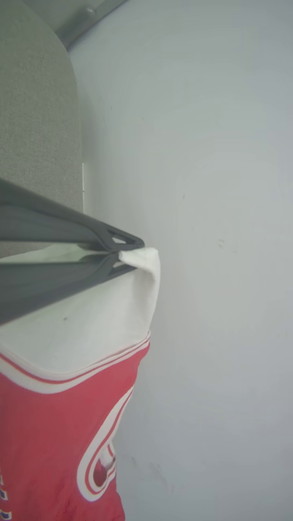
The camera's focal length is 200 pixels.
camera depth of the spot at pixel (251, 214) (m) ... 0.401
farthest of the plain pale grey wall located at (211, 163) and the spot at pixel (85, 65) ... spot at pixel (85, 65)
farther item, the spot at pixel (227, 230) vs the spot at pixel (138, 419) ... spot at pixel (138, 419)
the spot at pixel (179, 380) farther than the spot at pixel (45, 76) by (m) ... 0.171
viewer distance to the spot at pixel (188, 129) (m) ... 0.458
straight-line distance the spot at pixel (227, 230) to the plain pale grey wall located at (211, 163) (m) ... 0.152
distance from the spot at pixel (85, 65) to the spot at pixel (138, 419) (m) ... 1.108
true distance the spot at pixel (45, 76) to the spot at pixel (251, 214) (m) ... 0.446
